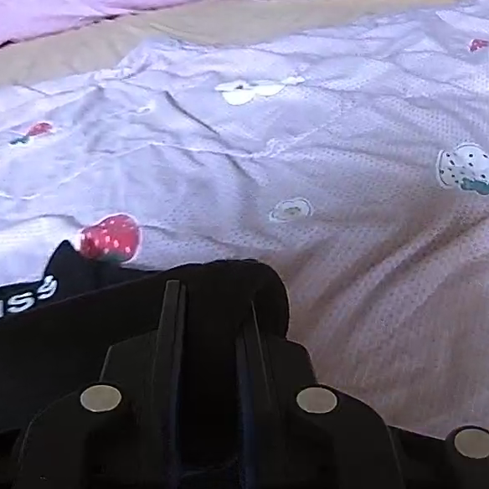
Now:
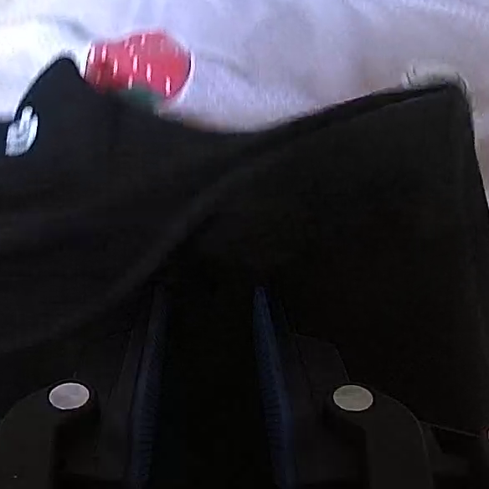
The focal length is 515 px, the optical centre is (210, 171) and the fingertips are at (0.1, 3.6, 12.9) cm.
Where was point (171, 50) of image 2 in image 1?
[129, 227]
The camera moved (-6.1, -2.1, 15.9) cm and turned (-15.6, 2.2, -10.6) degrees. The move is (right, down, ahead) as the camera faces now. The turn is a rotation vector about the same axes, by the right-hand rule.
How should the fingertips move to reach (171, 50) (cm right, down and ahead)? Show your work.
Match in image 1: (129, 227)
Lens distortion: small
Without the rotation = (129, 227) rotated by (15.6, -2.2, 10.6) degrees = (112, 68)
Disparity in x = 112 - 171 = -59 px
Pixels from centre = 112 - 210 = -98 px
Depth = (focal length · move right - pixels from centre · move ahead) / disparity = (515 · (-6.1) - (-98) · 15.9) / (-59) = (-3141.5 - (-1558.2)) / (-59) = -1583.3 / (-59) = 26.8 cm
Right of the camera = (x - centre x) · depth / focal length = (171 - 210) · 26.8 / 515 = -2.0 cm
Down from the camera = (y - centre y) · depth / focal length = (50 - 171) · 26.8 / 515 = -6.3 cm
From the fingertips = (right, down, depth) - fingertips = (-2.0, -6.3, 26.8) - (0.1, 3.6, 12.9) = (-2.1, -9.9, 13.9) cm
Between the fingers? no
